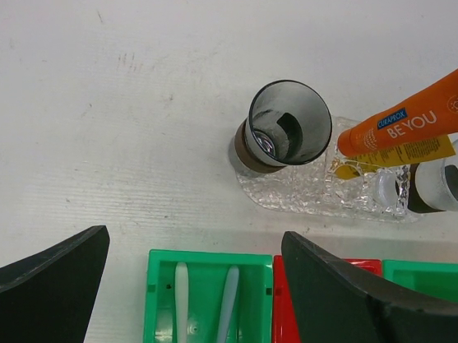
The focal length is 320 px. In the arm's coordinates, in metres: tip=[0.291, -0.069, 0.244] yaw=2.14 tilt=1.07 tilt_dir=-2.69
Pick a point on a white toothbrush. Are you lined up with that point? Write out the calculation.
White toothbrush: at (233, 277)
Where the gripper would land if lowered vertically: (161, 246)
Offset right in the picture ≈ 0.081 m
Offset up in the picture ≈ -0.034 m
Picture right, in the arm's axes = (cos(yaw), sin(yaw)) = (cos(2.14), sin(2.14)) = (-0.539, 0.842)
Picture up, in the arm's axes = (-sin(yaw), cos(yaw)) = (-0.842, -0.539)
Move = offset right × picture right + offset up × picture up = 0.081 × (-0.539, 0.842) + (-0.034) × (-0.842, -0.539) = (-0.015, 0.087) m
New position = tip + move = (0.291, -0.069) + (-0.015, 0.087) = (0.276, 0.018) m
Length of the move = √((-0.015)² + 0.087²) = 0.088 m
Lined up (within 0.02 m)? 0.088 ≥ 0.02, so no
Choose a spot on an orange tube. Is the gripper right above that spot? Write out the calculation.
Orange tube: at (435, 112)
Where the gripper would land if lowered vertically: (161, 246)
Offset right in the picture ≈ 0.181 m
Offset up in the picture ≈ 0.094 m
Picture right, in the arm's axes = (cos(yaw), sin(yaw)) = (cos(2.14), sin(2.14)) = (-0.539, 0.842)
Picture up, in the arm's axes = (-sin(yaw), cos(yaw)) = (-0.842, -0.539)
Move = offset right × picture right + offset up × picture up = 0.181 × (-0.539, 0.842) + 0.094 × (-0.842, -0.539) = (-0.177, 0.102) m
New position = tip + move = (0.291, -0.069) + (-0.177, 0.102) = (0.114, 0.033) m
Length of the move = √((-0.177)² + 0.102²) = 0.204 m
Lined up (within 0.02 m)? 0.204 ≥ 0.02, so no
